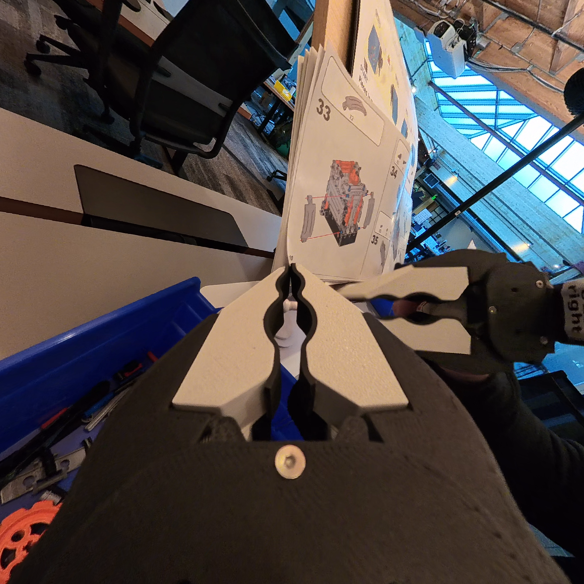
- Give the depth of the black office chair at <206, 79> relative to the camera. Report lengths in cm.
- Around 99.8 centimeters.
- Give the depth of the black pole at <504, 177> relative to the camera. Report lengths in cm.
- Around 146.2 centimeters.
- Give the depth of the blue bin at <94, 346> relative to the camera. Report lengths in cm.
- Around 14.4 centimeters.
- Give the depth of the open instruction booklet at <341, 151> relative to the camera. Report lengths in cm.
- Around 16.3 centimeters.
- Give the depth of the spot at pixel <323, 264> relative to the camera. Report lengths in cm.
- Around 17.5 centimeters.
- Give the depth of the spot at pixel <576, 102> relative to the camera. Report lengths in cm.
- Around 130.7 centimeters.
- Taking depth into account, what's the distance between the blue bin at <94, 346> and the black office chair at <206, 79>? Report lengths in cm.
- Around 126.2 centimeters.
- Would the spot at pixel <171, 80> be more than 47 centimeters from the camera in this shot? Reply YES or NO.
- YES.
